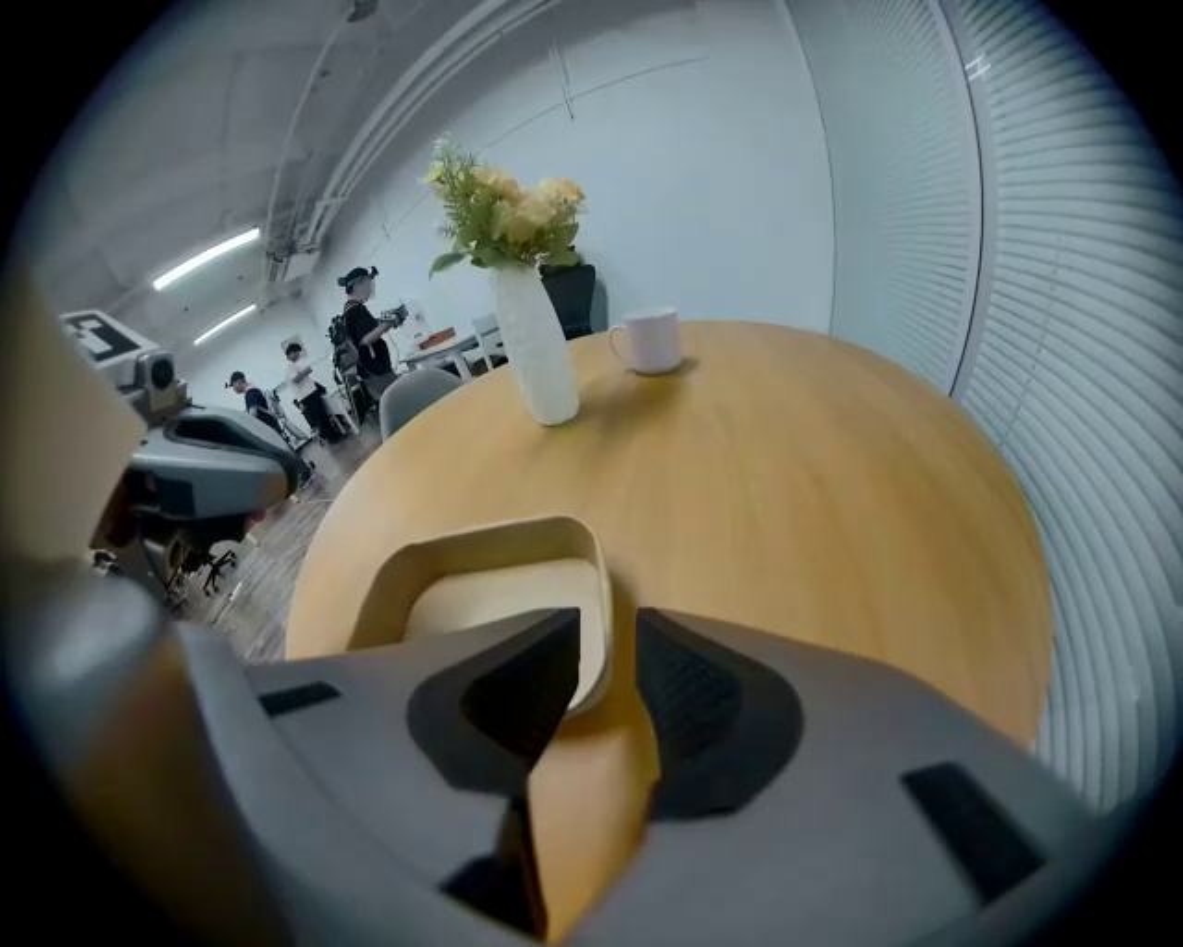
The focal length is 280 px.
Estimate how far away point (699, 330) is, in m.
0.616
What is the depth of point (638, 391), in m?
0.406
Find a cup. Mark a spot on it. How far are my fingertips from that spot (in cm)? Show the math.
Where the fingertips would meet: pixel (580, 601), depth ≈ 10.7 cm
Cup: pixel (647, 341), depth ≈ 39.7 cm
Ahead = object depth - fingertip depth = 39.7 - 10.7 = 29.0 cm
Right of the fingertips ≈ 8.3 cm
Down from the fingertips ≈ -24.9 cm
Straight-line distance = √(ahead² + right² + down²) = √(29.0² + 8.3² + (-24.9)²) = 39.1 cm
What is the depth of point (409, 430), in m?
0.525
